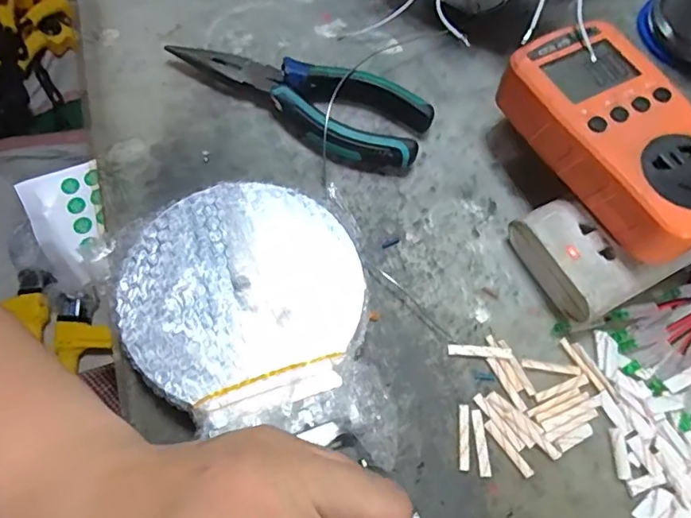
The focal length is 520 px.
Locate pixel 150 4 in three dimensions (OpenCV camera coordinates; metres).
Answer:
(-0.126, -0.165, 0.334)

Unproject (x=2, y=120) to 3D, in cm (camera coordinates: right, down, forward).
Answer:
(-77.4, -31.3, 115.3)

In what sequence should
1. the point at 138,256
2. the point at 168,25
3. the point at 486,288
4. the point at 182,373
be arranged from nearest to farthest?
1. the point at 182,373
2. the point at 138,256
3. the point at 486,288
4. the point at 168,25

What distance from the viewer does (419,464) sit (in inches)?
9.86

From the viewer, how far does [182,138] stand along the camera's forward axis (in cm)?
30.2

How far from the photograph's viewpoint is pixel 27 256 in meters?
1.01

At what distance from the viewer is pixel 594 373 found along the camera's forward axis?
0.27 meters

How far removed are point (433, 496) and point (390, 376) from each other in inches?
2.29

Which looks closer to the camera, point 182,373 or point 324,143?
point 182,373

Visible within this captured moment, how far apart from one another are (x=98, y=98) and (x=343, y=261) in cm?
18.5

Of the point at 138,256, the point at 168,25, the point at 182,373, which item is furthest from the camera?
the point at 168,25

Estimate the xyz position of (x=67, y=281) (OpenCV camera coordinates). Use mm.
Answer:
(-539, 44, 993)

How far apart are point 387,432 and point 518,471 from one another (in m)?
0.07

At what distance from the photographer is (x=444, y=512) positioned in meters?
0.24

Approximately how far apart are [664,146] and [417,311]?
141 mm

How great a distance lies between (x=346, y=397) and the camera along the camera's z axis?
0.749ft

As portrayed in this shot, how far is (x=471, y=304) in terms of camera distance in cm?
28.3

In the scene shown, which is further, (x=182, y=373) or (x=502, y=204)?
(x=502, y=204)

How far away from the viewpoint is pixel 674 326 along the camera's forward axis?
0.28 meters

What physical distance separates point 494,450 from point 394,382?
0.06 m

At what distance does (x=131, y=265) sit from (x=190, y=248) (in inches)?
1.15

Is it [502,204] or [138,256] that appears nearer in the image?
[138,256]

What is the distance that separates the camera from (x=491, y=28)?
1.117 ft
